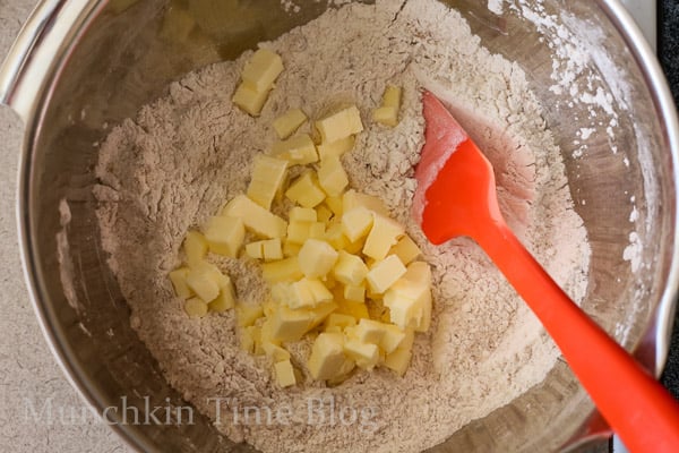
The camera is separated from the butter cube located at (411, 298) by 425 mm.
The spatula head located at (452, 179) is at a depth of 440 mm.
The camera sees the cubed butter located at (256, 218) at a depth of 442 mm.
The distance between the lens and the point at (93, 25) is 397 mm.
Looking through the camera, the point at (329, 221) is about 454 mm away.
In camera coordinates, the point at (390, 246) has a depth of 436 mm.
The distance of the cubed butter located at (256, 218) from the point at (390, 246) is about 56 mm.
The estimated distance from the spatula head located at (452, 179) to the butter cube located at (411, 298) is 53 mm.
